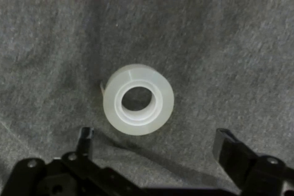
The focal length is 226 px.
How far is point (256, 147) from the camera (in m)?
0.204
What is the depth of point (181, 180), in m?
0.218
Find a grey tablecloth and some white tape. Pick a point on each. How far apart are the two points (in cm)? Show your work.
Grey tablecloth: pixel (240, 77), depth: about 18.2 cm
White tape: pixel (140, 129), depth: about 18.5 cm
Offset in the image plane: about 9.1 cm
Depth offset = 18.5 - 18.2 = 0.3 cm
Straight-line distance = sqrt(offset in the image plane^2 + depth offset^2) = sqrt(9.1^2 + 0.3^2) = 9.1 cm
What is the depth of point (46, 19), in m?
0.169
